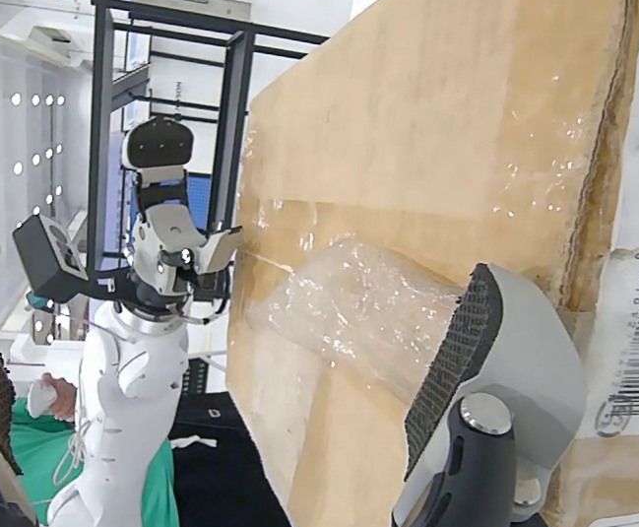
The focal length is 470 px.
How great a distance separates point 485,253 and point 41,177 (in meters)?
7.051

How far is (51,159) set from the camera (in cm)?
578.1

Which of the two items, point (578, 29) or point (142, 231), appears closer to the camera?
point (578, 29)

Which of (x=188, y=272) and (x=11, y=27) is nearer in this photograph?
(x=188, y=272)

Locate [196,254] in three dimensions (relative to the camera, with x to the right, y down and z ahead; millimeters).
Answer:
(-101, -8, 365)

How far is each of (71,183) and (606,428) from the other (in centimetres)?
680.5

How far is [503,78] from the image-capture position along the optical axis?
0.112 m

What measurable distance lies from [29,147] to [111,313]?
671.1cm

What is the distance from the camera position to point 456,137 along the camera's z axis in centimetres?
12.8

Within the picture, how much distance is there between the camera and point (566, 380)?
0.272 ft

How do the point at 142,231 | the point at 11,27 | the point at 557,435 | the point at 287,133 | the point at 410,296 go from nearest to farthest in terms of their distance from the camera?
the point at 557,435
the point at 410,296
the point at 287,133
the point at 142,231
the point at 11,27

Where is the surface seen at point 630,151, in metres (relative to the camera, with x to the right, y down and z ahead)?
(0.056, -0.021, 0.091)

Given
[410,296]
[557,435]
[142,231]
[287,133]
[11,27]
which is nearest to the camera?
[557,435]

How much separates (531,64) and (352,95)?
0.294 feet

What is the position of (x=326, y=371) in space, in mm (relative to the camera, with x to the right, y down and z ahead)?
(0, 44, 198)

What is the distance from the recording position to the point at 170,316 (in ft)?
1.391

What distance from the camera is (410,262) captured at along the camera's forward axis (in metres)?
0.147

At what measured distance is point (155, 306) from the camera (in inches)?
16.09

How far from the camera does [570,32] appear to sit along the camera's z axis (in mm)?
96

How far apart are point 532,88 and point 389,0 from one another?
0.077m

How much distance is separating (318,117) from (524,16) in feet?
0.395

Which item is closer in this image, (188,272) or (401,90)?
(401,90)

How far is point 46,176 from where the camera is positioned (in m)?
5.929
